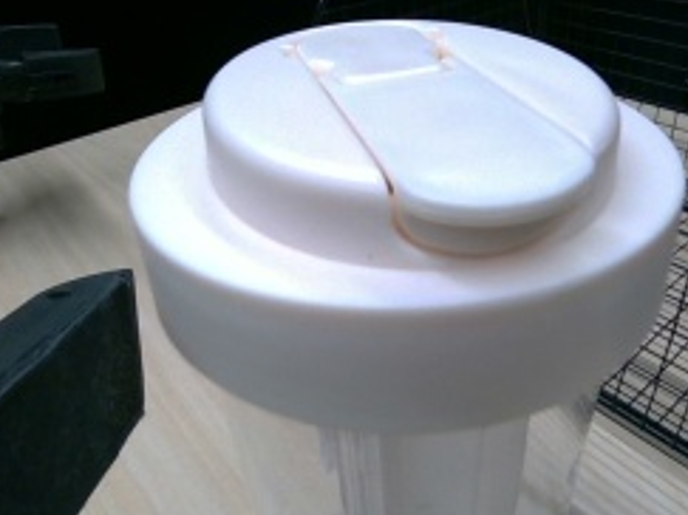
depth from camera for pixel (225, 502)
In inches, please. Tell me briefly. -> Seen from the camera, pixel (225, 502) lies at a depth of 9.3 in.
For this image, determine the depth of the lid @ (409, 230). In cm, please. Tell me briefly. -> The distance from the camera to the lid @ (409, 230) is 7.2 cm.
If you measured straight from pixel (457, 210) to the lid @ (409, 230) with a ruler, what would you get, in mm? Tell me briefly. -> The Euclidean distance from pixel (457, 210) to the lid @ (409, 230) measures 6 mm.
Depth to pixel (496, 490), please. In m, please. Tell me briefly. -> The distance from the camera to pixel (496, 490) is 0.102 m.
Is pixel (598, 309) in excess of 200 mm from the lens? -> no
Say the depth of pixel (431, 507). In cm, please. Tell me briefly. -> Along the camera's viewing axis, pixel (431, 507) is 9.9 cm out.
